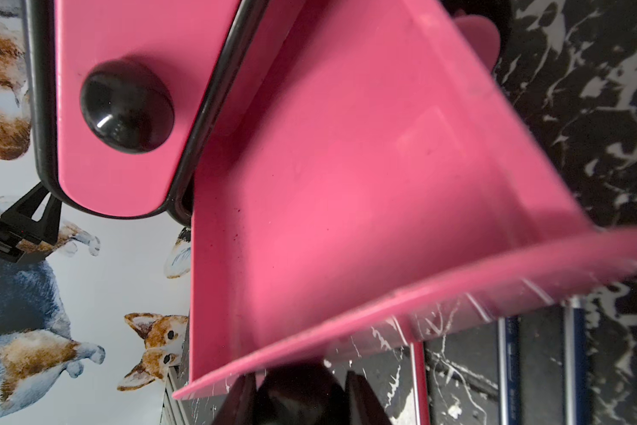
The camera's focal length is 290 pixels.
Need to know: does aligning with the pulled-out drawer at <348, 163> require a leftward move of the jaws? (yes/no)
No

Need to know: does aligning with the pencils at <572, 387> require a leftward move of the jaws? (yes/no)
No

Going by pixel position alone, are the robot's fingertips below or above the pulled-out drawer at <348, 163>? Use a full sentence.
In the shot, the robot's fingertips are below the pulled-out drawer at <348, 163>.

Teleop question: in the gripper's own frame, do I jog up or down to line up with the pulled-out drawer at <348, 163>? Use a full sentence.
In the tool frame, pointing straight at the pulled-out drawer at <348, 163> requires the gripper to move up.

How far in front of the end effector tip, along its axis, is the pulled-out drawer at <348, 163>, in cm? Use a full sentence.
The forward offset of the pulled-out drawer at <348, 163> from the gripper's fingertips along the approach axis is 5.2 cm.

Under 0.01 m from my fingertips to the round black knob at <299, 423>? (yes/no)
No

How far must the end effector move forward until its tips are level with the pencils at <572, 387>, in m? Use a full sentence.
Projected onto the approach axis, the distance from the fingertips to the pencils at <572, 387> comes to 0.010 m.

